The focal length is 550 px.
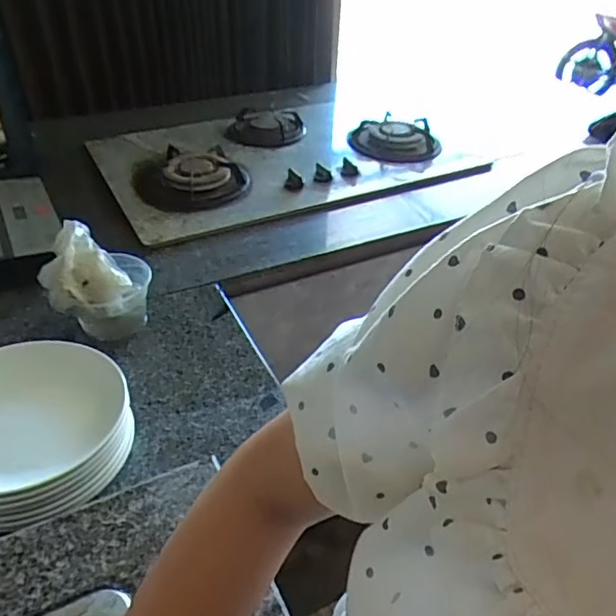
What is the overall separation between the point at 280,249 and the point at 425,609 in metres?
0.793

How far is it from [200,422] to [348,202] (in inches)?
23.17

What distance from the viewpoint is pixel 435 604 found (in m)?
0.201

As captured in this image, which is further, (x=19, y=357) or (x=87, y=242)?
(x=87, y=242)

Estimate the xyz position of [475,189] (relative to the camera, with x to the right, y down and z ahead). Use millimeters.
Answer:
(381, -269, 1256)

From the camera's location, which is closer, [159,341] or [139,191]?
[159,341]

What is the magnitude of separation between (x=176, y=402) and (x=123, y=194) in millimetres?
583

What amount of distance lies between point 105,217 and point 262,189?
11.89 inches

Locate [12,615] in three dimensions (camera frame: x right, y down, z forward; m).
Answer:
(-0.207, 0.215, 0.386)

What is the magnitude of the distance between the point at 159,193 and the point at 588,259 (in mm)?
1007

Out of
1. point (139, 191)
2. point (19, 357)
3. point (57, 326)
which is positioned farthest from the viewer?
point (139, 191)

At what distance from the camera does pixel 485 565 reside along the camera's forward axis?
18.8 cm

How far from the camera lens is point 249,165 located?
119.1 cm

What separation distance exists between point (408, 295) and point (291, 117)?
3.899 feet

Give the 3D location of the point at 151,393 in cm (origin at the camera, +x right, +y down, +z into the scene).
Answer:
(-19.9, 10.9, 70.0)

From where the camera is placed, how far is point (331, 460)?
269 millimetres

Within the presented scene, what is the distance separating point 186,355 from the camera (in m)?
0.755

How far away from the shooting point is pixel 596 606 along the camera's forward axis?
0.161 meters

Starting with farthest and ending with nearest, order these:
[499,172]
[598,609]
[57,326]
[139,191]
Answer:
[499,172]
[139,191]
[57,326]
[598,609]

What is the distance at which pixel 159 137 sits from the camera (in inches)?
55.88

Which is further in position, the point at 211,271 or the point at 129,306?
the point at 211,271

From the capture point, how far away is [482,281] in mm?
192

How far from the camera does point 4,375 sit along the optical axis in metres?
0.591
